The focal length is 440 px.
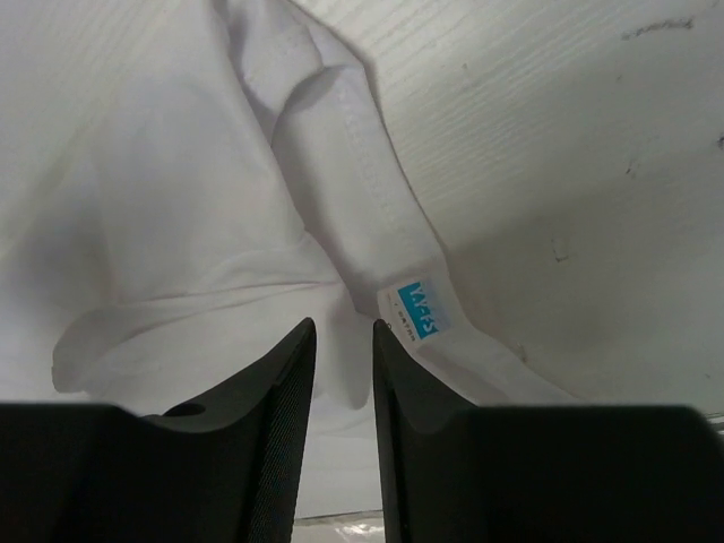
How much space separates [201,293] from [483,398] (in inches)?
5.05

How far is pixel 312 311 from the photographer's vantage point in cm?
17.8

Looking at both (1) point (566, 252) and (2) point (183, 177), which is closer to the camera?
(1) point (566, 252)

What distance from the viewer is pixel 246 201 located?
6.46 inches

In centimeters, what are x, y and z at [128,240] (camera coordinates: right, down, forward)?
(-10.5, -1.4, 19.2)

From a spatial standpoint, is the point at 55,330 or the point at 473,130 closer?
the point at 473,130

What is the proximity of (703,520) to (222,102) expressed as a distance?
6.15 inches

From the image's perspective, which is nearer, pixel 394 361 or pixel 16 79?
pixel 394 361

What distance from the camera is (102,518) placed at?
1.38 inches

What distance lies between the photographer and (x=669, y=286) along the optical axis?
0.461 feet

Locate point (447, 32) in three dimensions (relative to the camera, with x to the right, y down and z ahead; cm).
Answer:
(2.2, -6.6, 12.1)

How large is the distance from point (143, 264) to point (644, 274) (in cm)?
19.8

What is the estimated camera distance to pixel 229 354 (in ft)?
0.682

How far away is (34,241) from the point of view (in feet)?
0.692

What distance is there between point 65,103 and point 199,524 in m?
0.174

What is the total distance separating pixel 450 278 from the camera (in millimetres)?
162

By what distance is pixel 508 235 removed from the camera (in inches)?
5.82

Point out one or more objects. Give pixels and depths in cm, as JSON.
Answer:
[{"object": "white t-shirt", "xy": [171, 170], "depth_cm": 16.7}, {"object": "small teal tag", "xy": [413, 309], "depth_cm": 16.6}]
